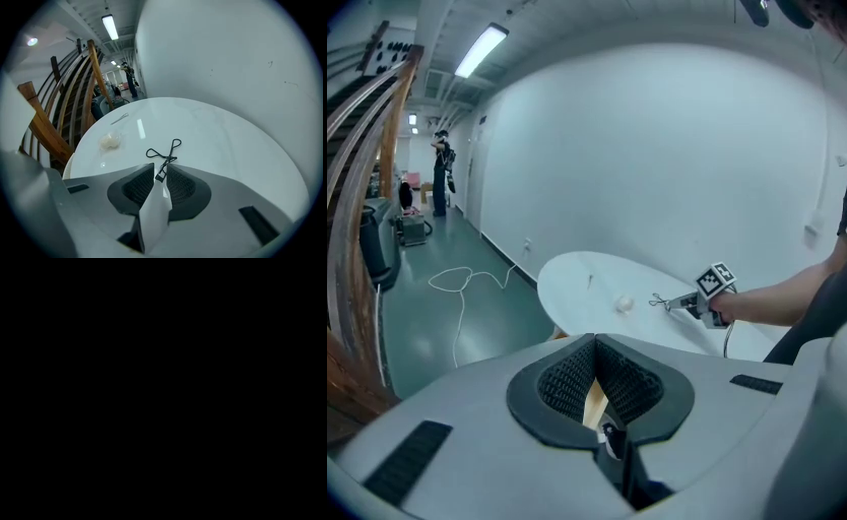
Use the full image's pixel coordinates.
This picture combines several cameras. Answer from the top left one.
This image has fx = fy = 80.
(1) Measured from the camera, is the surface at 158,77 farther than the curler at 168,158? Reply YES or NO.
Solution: YES
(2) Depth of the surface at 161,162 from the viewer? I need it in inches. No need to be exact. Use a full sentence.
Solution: Relative to the camera, the surface at 161,162 sits at a depth of 6 in.
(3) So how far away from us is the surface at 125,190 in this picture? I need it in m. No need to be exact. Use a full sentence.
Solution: From the viewpoint of this photo, the surface at 125,190 is 0.06 m away.
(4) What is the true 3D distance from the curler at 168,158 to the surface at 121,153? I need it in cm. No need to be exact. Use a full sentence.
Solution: The direct distance between the curler at 168,158 and the surface at 121,153 works out to 11 cm.
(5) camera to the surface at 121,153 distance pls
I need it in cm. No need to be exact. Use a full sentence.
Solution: The surface at 121,153 has a depth from the camera of 17 cm.
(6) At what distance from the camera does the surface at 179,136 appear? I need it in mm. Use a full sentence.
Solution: From the lens, the surface at 179,136 is about 188 mm away.
